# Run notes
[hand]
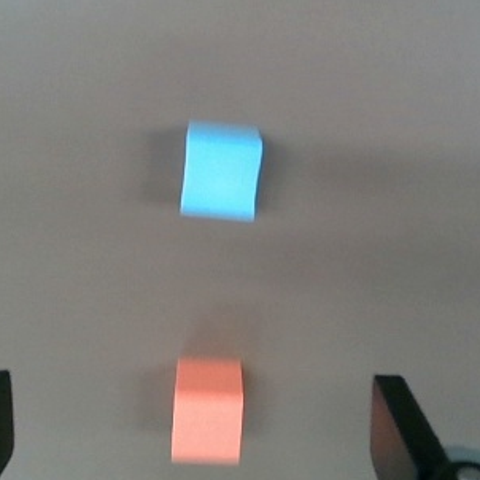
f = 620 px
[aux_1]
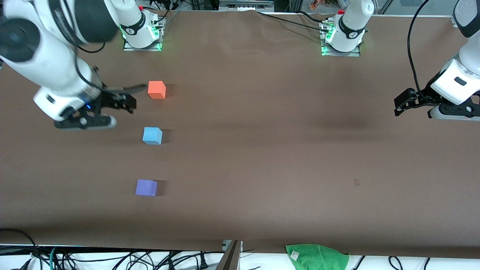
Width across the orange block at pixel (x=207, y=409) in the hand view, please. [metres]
0.062 metres
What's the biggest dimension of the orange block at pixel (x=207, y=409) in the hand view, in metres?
0.091 metres
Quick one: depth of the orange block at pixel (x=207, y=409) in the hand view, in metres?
0.534 metres
